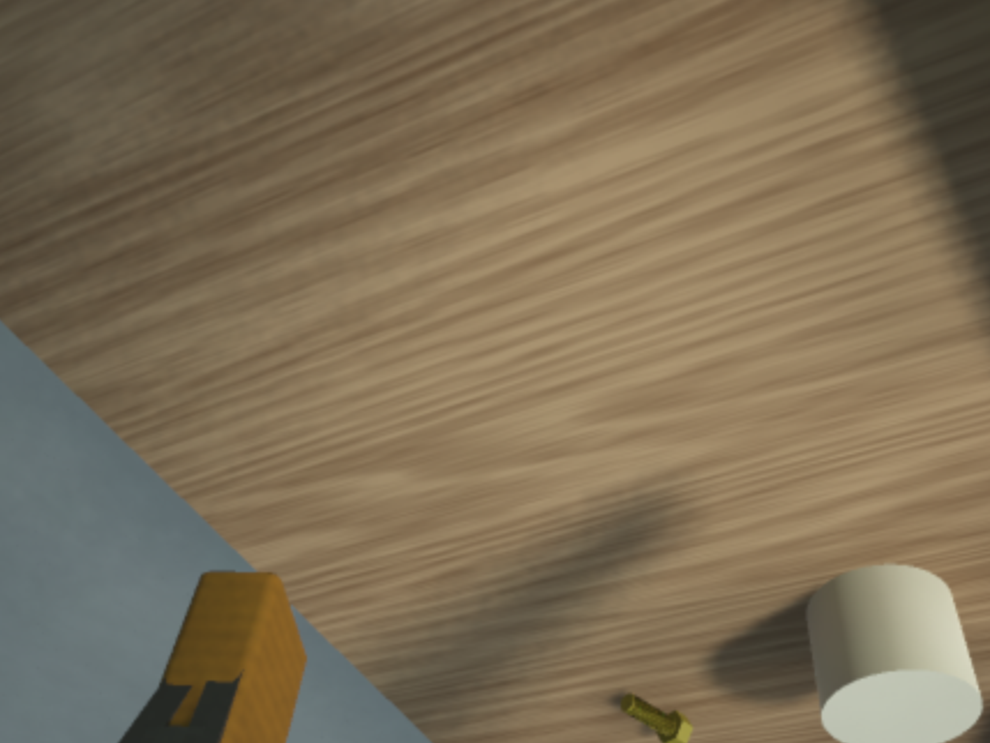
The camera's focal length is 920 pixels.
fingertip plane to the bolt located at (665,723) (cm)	7.3
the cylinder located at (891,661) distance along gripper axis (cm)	4.8
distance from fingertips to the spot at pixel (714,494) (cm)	9.7
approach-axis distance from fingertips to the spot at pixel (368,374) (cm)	8.2
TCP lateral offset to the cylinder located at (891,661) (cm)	5.3 to the right
